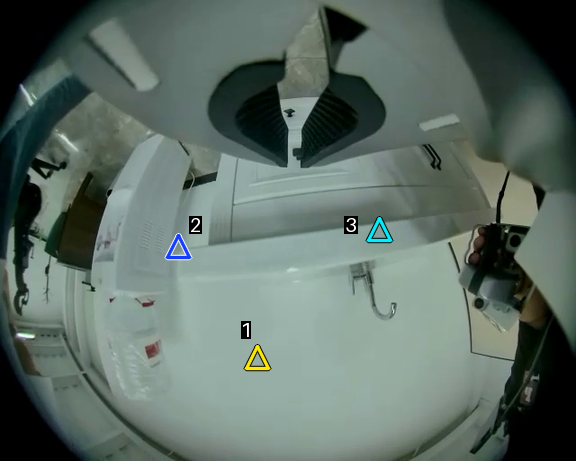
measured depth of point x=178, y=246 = 28.8 inches
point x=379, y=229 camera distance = 7.4 inches
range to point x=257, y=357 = 20.9 inches
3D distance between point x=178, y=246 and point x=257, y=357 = 31.6 inches
